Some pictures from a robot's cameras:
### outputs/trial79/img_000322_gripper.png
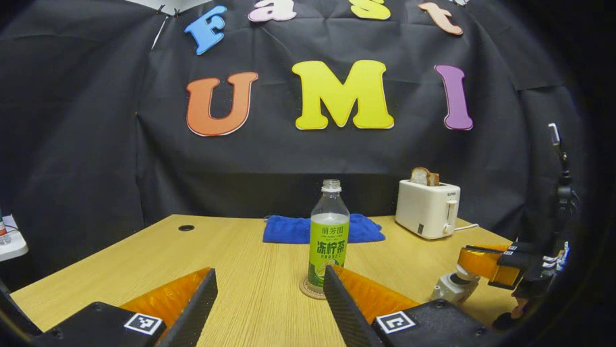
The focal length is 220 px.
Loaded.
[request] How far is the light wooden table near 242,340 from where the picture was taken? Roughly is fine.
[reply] 171 mm
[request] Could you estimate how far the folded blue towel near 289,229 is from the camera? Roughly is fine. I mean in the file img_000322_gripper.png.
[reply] 545 mm
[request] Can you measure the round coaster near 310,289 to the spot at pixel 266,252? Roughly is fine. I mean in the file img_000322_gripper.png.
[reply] 167 mm
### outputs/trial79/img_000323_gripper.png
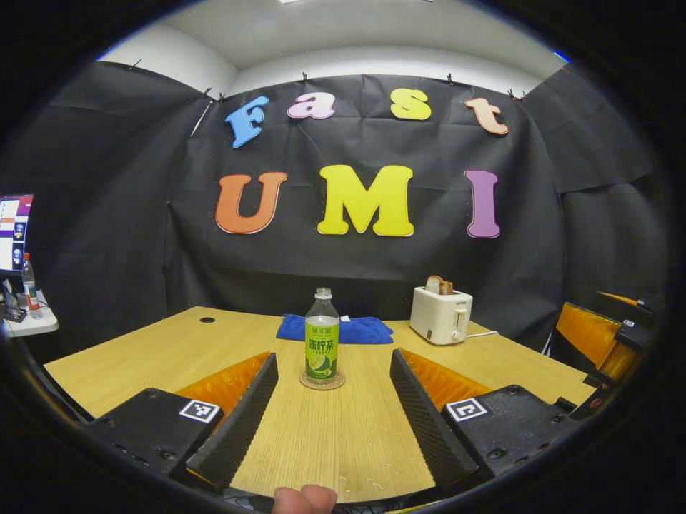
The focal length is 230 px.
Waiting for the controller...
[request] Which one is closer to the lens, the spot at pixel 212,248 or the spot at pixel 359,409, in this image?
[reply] the spot at pixel 359,409
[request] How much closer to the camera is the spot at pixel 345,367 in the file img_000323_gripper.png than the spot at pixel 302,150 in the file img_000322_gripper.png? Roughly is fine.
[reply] 252 mm
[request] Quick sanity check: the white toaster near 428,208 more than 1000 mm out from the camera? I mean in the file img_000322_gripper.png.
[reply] nope
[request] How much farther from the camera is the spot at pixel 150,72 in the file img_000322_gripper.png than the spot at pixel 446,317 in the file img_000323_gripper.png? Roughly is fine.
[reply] 146 mm
